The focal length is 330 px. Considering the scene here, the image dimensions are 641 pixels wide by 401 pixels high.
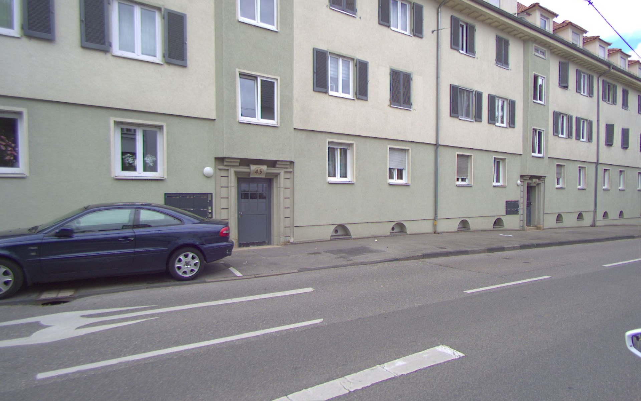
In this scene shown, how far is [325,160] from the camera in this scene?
11.6 meters

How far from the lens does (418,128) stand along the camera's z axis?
13.9 m

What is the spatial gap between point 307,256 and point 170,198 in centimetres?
412

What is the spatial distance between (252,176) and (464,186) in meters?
10.3

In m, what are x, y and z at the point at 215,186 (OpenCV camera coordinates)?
(-3.18, -0.45, 9.70)

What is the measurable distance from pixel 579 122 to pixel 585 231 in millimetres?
9445

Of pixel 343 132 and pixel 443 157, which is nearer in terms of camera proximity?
pixel 343 132

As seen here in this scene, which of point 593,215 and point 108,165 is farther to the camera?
point 593,215

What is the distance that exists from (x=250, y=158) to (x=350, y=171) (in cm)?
383

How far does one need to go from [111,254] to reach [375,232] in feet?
30.2

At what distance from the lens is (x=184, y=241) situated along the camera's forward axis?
637 cm

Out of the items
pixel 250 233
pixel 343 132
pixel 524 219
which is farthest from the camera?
pixel 524 219

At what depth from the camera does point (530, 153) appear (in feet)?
59.7

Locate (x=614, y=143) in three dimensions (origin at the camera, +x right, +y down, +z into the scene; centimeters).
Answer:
(2179, -424, 2458)

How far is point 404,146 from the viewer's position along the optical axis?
13726mm

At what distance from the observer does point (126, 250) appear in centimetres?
569

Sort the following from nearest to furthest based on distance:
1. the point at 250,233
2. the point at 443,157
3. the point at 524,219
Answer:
1. the point at 250,233
2. the point at 443,157
3. the point at 524,219

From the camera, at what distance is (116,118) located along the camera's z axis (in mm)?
8489

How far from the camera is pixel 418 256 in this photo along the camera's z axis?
906 centimetres

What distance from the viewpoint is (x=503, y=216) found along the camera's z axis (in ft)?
57.2

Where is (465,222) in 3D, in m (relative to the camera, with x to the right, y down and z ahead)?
(6.91, 0.90, 15.99)

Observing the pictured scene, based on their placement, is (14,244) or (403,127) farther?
(403,127)

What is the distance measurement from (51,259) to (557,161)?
24.4 m
